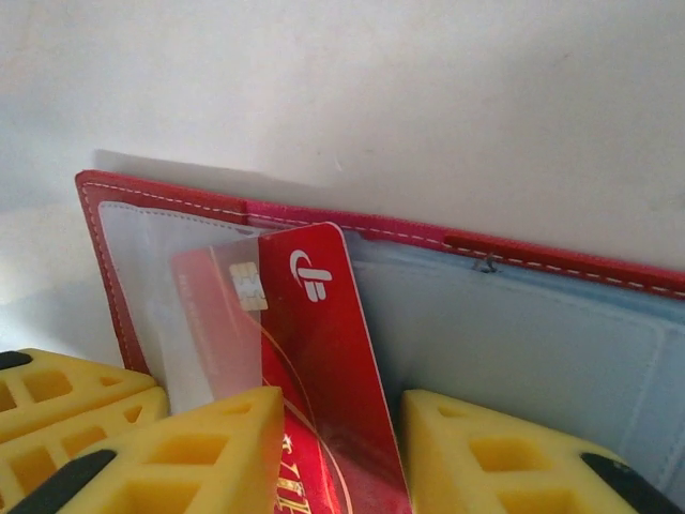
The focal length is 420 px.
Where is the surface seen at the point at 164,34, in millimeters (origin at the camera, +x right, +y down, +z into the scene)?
(-40, -50, 94)

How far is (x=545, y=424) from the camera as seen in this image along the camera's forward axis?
0.253 feet

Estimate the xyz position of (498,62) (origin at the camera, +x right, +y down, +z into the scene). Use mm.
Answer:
(25, -31, 66)

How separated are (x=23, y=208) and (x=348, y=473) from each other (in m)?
0.139

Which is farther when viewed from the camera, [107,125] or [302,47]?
[107,125]

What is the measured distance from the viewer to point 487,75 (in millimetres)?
68

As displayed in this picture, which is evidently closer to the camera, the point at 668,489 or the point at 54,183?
the point at 668,489

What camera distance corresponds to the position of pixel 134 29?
0.098 meters

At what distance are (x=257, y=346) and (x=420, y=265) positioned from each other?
1.69 inches

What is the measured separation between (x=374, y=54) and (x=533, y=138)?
0.031m

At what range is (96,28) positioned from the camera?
10.3 cm

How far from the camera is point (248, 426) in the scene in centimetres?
7.2

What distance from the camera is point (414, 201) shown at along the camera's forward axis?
80 millimetres

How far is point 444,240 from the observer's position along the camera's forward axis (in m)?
0.078

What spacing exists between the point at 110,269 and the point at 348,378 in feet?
0.268

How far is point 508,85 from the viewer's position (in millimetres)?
67

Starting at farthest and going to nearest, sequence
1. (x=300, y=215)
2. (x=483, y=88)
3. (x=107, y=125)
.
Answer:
(x=107, y=125), (x=300, y=215), (x=483, y=88)

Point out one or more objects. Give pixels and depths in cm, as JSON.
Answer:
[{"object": "pale blue pocket", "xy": [535, 343], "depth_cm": 7.3}]
